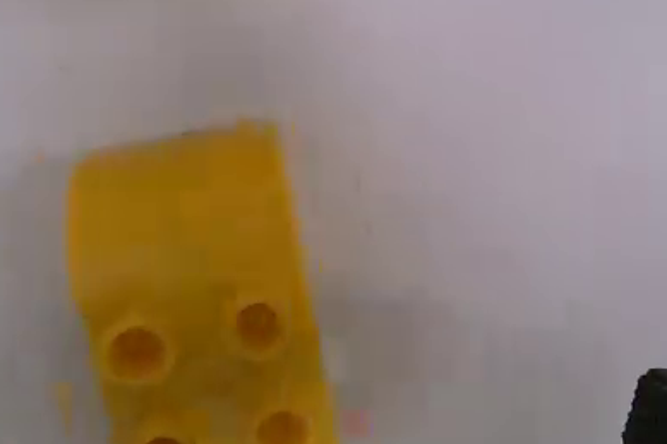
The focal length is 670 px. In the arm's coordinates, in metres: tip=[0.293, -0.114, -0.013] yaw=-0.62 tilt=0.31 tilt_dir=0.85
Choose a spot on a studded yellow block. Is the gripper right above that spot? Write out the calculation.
Studded yellow block: pixel (182, 249)
Going straight down, the gripper lands at: (309, 412)
Offset right in the image ≈ -0.017 m
Offset up in the image ≈ 0.025 m
Image right, in the arm's axes = (cos(yaw), sin(yaw)) = (cos(-0.62), sin(-0.62)) = (0.814, -0.581)
Image up, in the arm's axes = (-sin(yaw), cos(yaw)) = (0.581, 0.814)
Move = offset right · image right + offset up · image up = -0.017 · (0.814, -0.581) + 0.025 · (0.581, 0.814) = (0.001, 0.030) m
Goal = tip + move = (0.293, -0.114) + (0.001, 0.030) = (0.294, -0.084) m
Length of the move = √(0.001² + 0.030²) = 0.030 m
Lined up (within 0.02 m)? 0.030 ≥ 0.02, so no
